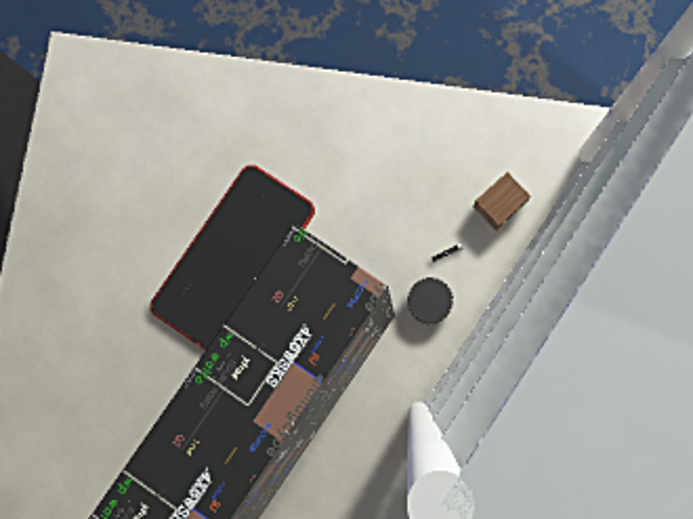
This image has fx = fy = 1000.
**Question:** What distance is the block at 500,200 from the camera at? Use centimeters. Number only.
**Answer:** 78.4

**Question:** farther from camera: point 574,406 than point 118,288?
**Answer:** no

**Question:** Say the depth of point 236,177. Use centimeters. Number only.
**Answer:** 82.1

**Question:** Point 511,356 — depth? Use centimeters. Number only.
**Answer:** 38.7

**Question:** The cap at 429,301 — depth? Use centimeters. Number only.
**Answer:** 78.8

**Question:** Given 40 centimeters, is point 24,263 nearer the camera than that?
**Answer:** no

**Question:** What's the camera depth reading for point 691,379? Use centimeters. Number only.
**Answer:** 24.8

